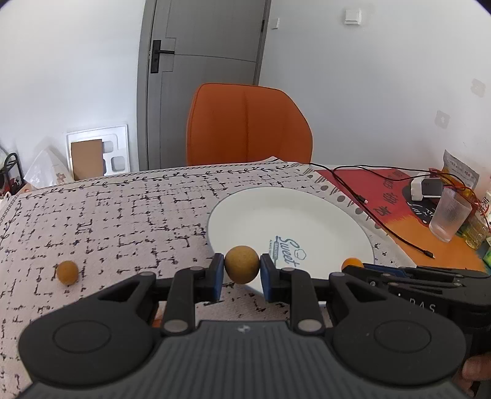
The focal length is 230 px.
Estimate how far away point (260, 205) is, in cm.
32.6
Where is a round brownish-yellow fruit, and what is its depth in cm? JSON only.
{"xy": [242, 264], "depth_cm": 13.5}
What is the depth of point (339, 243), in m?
0.289
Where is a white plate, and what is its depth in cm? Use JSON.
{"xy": [276, 211], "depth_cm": 33.0}
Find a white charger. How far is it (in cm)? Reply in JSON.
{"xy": [425, 189], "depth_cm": 47.4}
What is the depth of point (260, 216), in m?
0.318
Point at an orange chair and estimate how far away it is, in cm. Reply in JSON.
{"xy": [248, 122], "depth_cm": 75.6}
